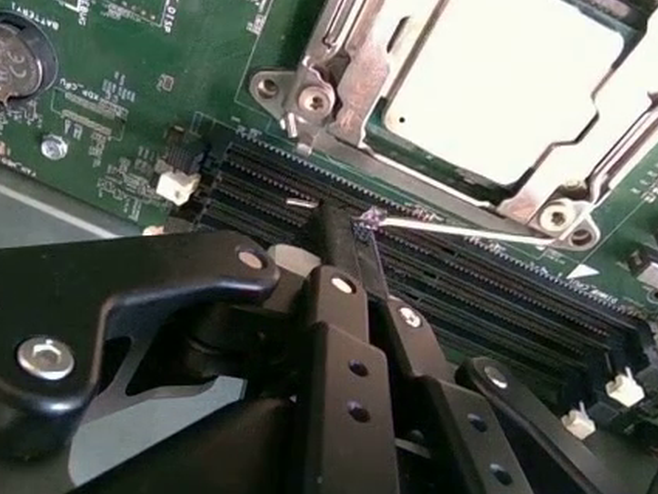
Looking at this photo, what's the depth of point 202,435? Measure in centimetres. approximately 7.5 cm
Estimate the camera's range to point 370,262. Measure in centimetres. approximately 14.1 cm
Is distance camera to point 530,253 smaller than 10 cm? no
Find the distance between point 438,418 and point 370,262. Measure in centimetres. approximately 5.5 cm
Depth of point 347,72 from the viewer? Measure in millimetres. approximately 147 mm
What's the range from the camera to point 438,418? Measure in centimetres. approximately 9.2 cm
